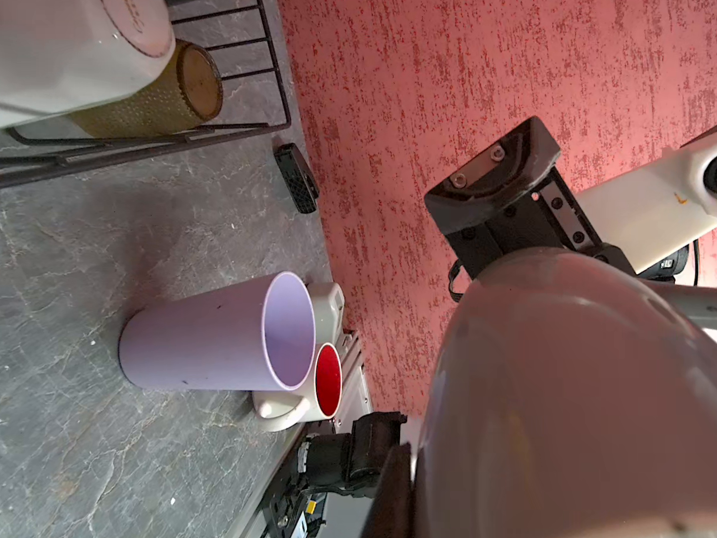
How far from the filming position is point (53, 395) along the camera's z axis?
303 millimetres

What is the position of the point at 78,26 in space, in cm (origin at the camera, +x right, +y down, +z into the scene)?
(-11.4, -9.5, 18.2)

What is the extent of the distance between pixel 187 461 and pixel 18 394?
0.524 ft

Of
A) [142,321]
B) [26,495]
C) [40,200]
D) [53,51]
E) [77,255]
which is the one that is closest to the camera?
[53,51]

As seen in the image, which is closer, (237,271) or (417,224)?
(237,271)

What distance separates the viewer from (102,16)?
185 mm

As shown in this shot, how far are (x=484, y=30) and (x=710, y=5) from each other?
15.21 inches

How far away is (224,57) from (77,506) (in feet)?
1.481

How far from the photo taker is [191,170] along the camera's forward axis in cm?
44.6

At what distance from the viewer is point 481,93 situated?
0.690 meters

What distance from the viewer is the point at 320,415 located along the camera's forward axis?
0.488m

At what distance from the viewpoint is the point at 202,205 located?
0.458 m

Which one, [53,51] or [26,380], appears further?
[26,380]

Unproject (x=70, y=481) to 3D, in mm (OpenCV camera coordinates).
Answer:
(-183, 128, 308)

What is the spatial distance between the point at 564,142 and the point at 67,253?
71.4cm

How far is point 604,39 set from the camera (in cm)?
61.2

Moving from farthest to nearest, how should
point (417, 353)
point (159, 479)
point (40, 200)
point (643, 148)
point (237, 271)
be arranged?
point (417, 353) > point (643, 148) > point (237, 271) > point (159, 479) > point (40, 200)

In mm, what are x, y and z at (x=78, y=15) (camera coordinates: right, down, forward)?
(-113, -99, 181)

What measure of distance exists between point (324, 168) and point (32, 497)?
2.030 ft

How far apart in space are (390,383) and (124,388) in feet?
2.029

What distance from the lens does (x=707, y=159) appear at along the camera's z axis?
0.471 feet

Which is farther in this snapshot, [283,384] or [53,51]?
[283,384]

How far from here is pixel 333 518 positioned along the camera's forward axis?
632 millimetres
